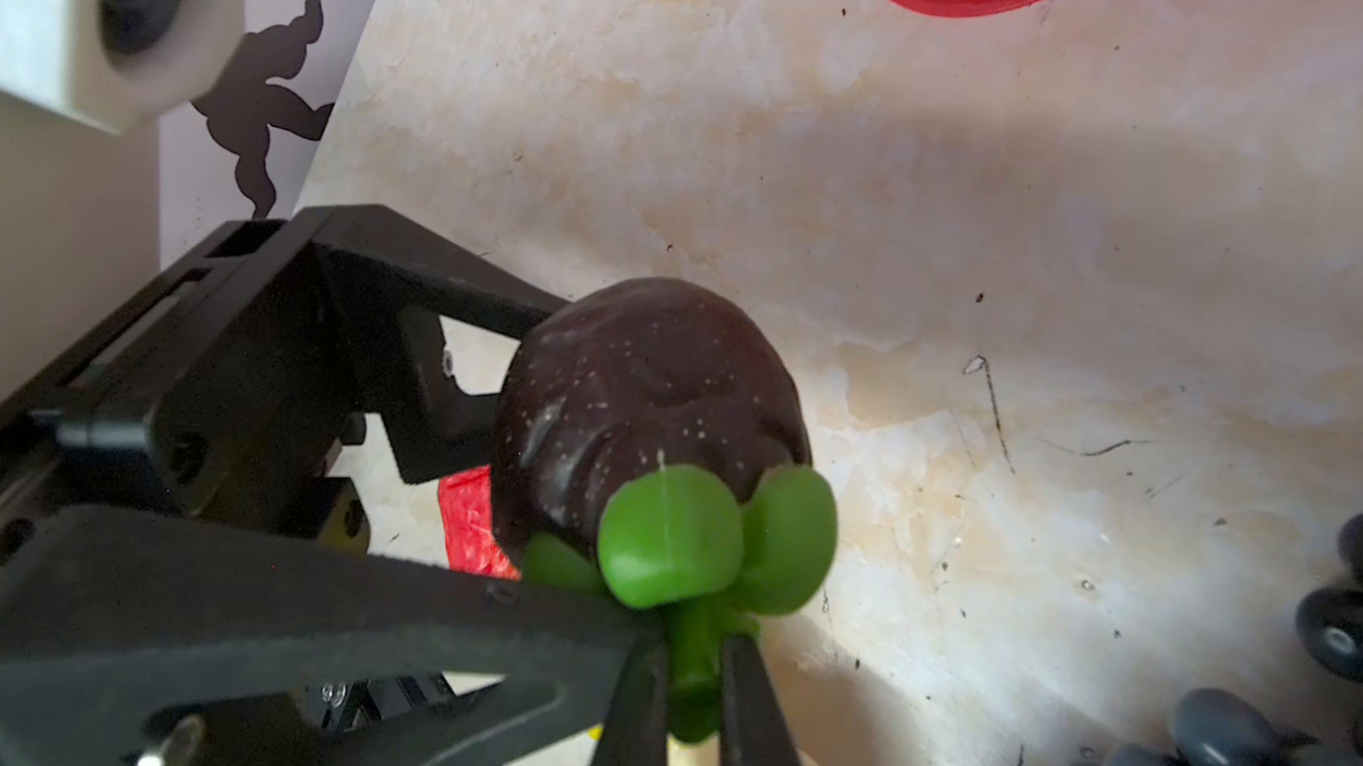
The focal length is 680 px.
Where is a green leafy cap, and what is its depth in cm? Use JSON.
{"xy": [671, 540], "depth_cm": 9.4}
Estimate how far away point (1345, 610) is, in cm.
14.9
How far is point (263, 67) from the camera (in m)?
0.604
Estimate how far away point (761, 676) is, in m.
0.087
